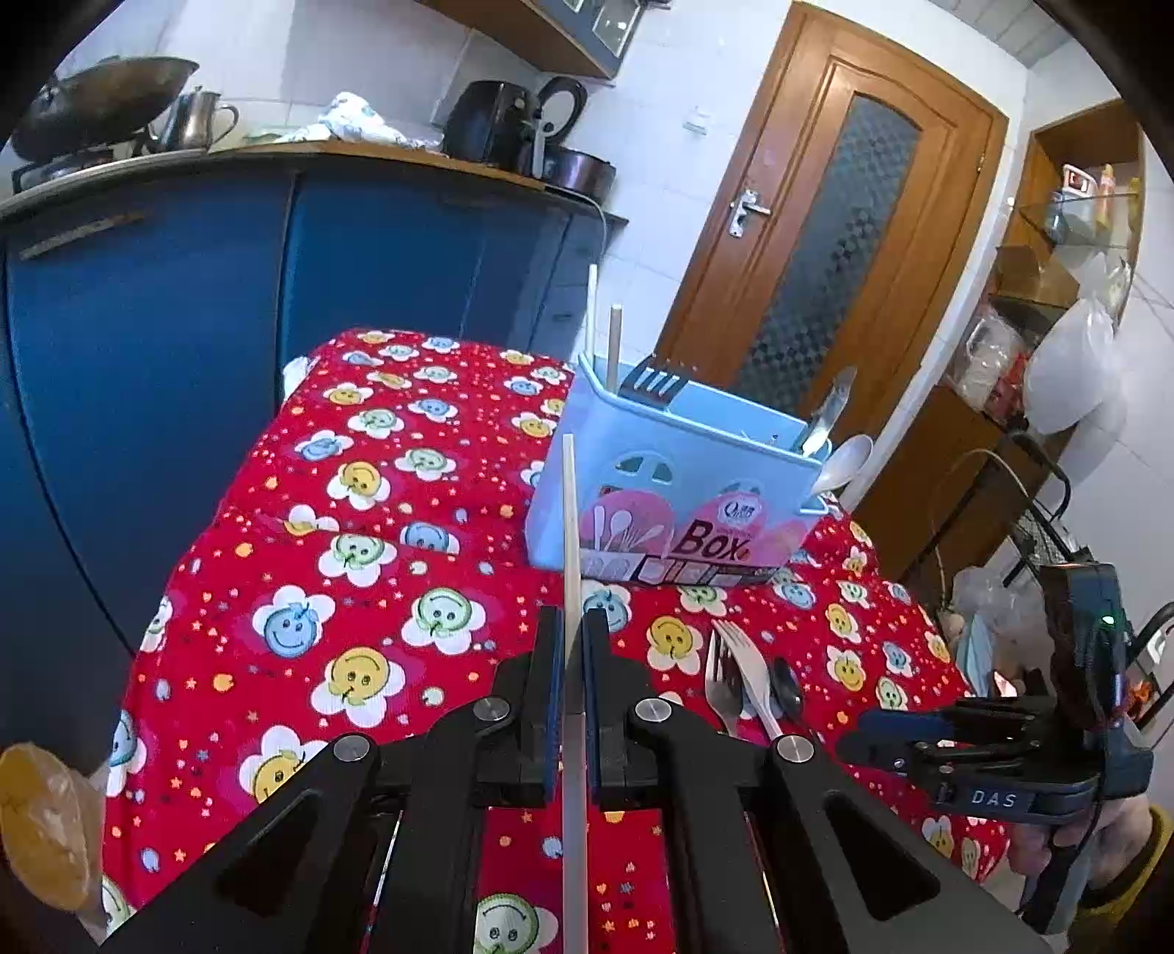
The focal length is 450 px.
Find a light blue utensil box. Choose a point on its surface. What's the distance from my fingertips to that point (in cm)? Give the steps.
Where the fingertips would meet: at (576, 621), depth ≈ 13.1 cm
Light blue utensil box: at (661, 485), depth ≈ 22.7 cm
Ahead = object depth − fingertip depth = 22.7 − 13.1 = 9.6 cm
Right of the fingertips ≈ 4.3 cm
Down from the fingertips ≈ -4.4 cm
Total distance = √(ahead² + right² + down²) = √(9.6² + 4.3² + (-4.4)²) = 11.4 cm
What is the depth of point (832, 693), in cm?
23.5
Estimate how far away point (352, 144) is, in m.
0.380
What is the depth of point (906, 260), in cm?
102.9
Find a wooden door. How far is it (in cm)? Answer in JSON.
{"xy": [830, 243], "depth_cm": 111.9}
